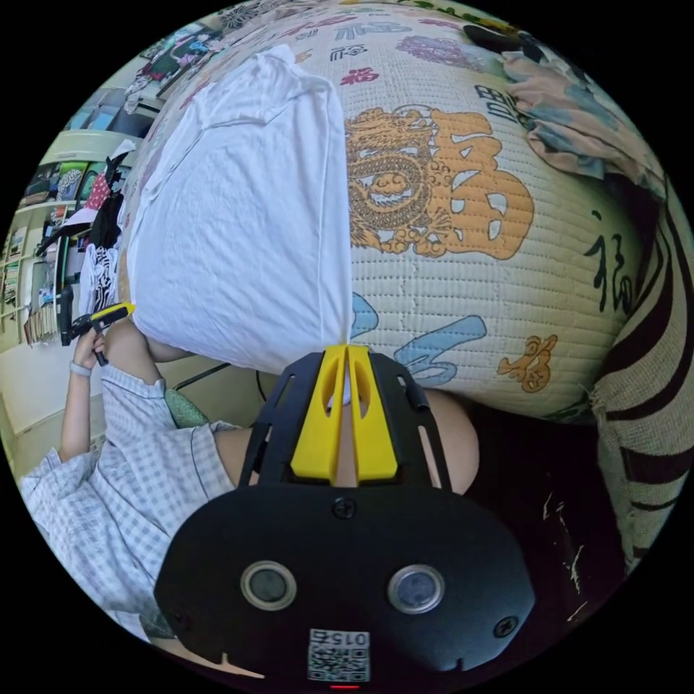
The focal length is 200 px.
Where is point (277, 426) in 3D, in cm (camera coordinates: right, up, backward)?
(-2.7, -2.8, -7.1)

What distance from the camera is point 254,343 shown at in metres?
0.191

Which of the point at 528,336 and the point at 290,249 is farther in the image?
the point at 290,249

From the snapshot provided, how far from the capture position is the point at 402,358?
5.47 inches

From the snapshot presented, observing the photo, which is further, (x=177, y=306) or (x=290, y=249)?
(x=177, y=306)

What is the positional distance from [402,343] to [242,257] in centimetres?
15.7

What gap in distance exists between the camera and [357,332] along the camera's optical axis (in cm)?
14.4

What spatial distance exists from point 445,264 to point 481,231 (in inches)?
1.45

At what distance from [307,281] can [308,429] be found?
112mm

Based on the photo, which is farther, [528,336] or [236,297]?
[236,297]

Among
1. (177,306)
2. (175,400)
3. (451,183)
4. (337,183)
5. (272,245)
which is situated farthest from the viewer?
(175,400)

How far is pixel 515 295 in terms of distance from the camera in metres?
0.105

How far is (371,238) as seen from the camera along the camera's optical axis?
0.125m

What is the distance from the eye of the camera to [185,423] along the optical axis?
26.5 centimetres

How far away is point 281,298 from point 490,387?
0.179m

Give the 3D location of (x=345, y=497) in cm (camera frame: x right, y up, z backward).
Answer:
(-0.1, -3.9, -4.7)

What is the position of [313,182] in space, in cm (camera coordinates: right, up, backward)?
(-2.8, 13.4, -12.6)

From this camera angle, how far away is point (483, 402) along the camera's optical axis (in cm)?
14.7

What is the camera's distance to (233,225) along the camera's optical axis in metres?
0.154

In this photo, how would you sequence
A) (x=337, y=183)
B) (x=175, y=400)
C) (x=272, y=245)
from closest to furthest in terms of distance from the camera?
1. (x=337, y=183)
2. (x=272, y=245)
3. (x=175, y=400)

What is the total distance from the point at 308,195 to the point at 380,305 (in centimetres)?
10.6

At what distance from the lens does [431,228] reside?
0.113 m

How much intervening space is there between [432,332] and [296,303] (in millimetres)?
104
